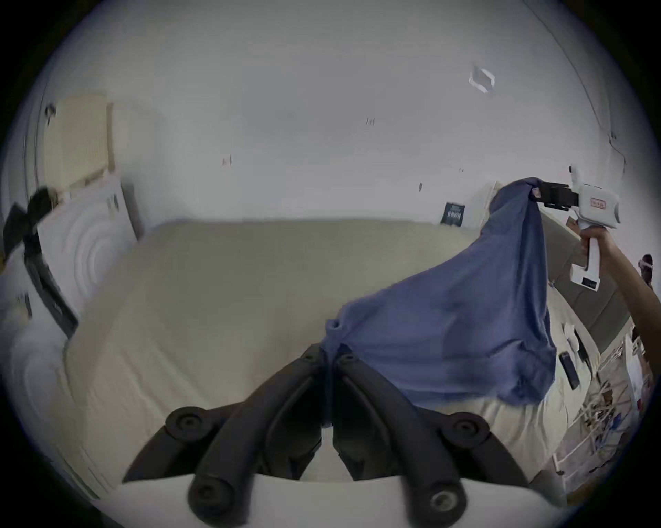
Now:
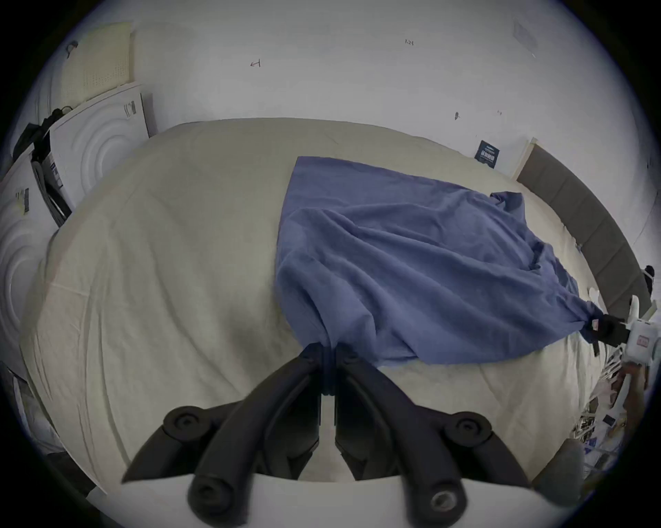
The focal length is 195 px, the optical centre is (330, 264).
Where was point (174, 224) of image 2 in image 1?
[202, 394]
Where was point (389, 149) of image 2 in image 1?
[359, 263]
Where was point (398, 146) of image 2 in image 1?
[367, 252]
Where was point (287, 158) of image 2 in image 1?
[271, 310]
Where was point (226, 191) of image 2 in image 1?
[232, 360]
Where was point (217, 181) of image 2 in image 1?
[221, 346]
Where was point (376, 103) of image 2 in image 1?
[343, 194]
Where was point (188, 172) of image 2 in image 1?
[190, 326]
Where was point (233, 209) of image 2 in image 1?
[244, 382]
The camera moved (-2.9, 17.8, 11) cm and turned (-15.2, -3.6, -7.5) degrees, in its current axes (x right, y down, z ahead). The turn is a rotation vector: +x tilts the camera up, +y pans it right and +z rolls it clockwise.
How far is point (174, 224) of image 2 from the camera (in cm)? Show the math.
Match in image 1: (202, 394)
Lens distortion: too large to triangulate
Estimated depth ~ 20.0 cm
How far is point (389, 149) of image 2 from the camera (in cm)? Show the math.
Match in image 1: (359, 263)
Lens distortion: too large to triangulate
Estimated depth ~ 47.7 cm
